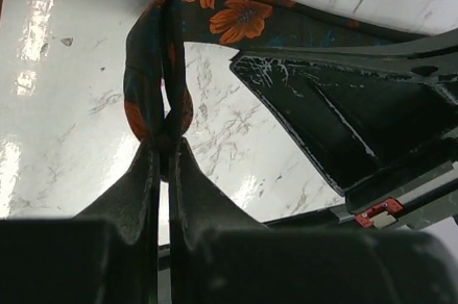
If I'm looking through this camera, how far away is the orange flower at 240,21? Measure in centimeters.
23.3 centimeters
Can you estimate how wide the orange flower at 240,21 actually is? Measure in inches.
1.2 inches
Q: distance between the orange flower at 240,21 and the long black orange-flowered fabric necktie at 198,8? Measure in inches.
1.3 inches
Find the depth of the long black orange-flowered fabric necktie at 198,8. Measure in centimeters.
21.0 centimeters
